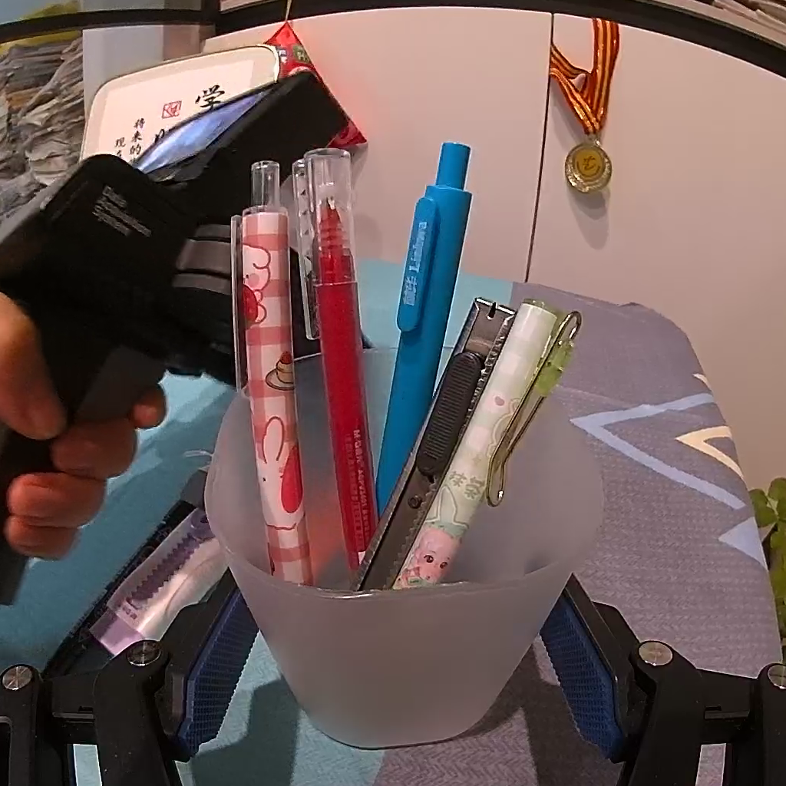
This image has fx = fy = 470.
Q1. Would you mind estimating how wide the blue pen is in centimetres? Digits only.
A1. 1.1

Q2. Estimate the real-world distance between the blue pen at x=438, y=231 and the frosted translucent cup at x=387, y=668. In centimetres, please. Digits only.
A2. 8.7

